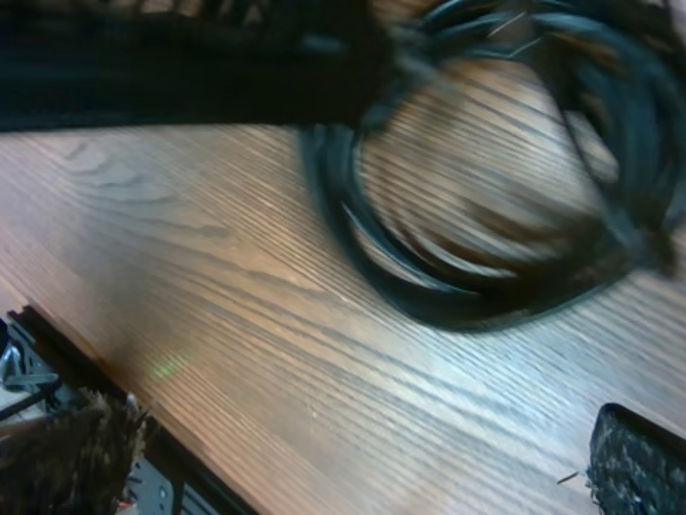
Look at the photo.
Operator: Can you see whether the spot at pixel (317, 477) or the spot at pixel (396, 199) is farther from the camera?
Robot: the spot at pixel (317, 477)
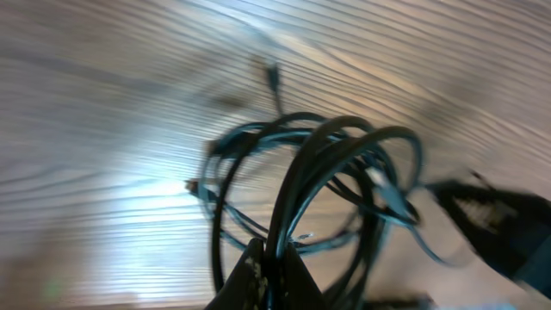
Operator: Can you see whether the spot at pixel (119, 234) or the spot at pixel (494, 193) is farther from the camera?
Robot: the spot at pixel (119, 234)
